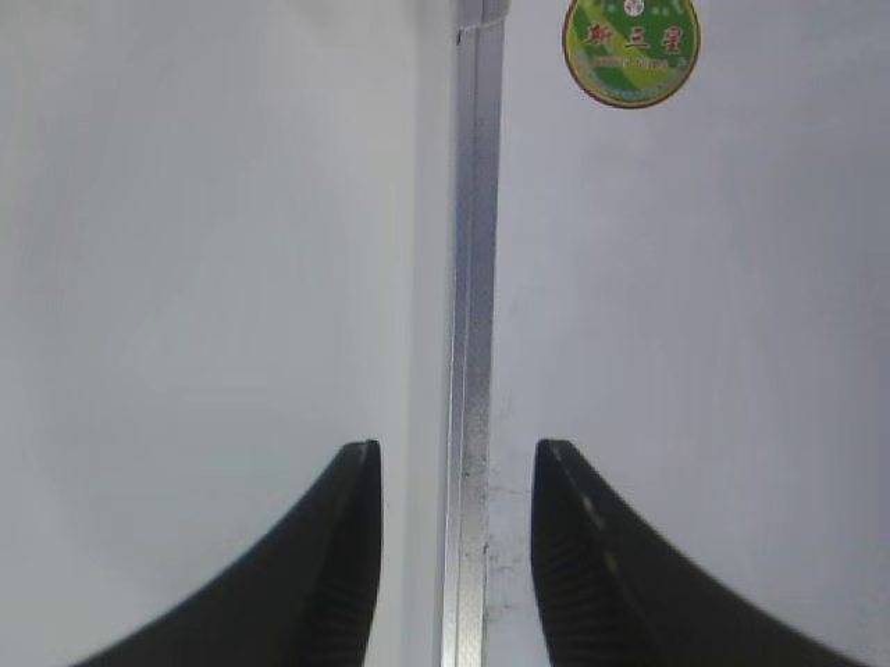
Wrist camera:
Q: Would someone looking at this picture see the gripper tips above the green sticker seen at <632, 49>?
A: No.
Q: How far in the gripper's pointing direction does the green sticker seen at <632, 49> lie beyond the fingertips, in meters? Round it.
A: I'd say 0.20 m.
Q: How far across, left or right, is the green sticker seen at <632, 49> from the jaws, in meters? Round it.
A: Around 0.07 m to the right.
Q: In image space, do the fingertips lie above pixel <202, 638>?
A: Yes.
